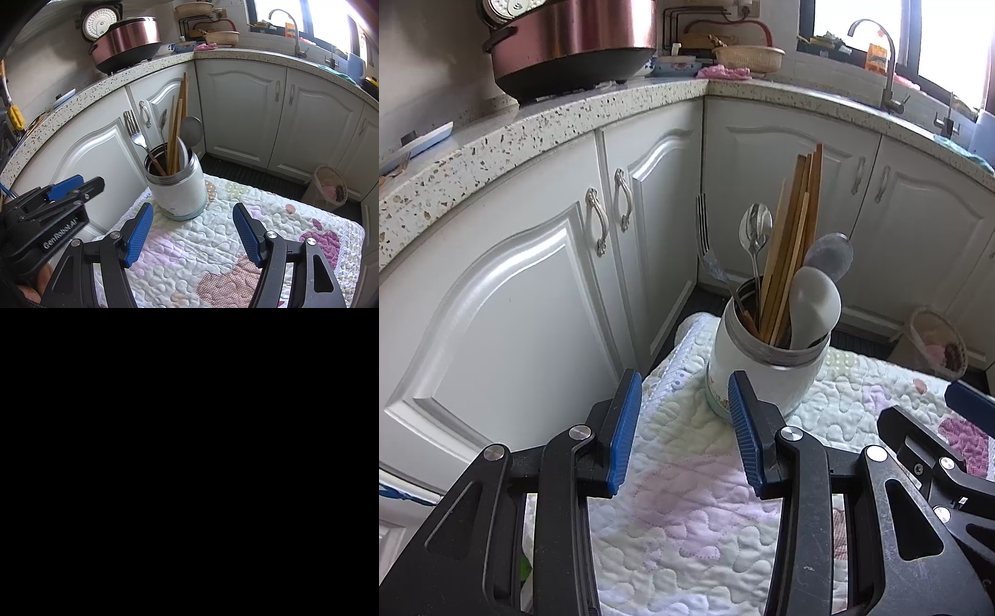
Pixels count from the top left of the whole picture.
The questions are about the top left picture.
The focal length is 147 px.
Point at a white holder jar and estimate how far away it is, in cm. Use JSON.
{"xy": [180, 192], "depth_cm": 21.8}
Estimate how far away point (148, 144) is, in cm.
54.1
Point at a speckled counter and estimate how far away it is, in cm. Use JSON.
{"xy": [95, 87], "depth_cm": 26.5}
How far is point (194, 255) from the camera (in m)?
0.228
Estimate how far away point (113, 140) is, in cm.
39.4
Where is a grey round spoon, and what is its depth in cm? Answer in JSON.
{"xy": [192, 129], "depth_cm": 20.4}
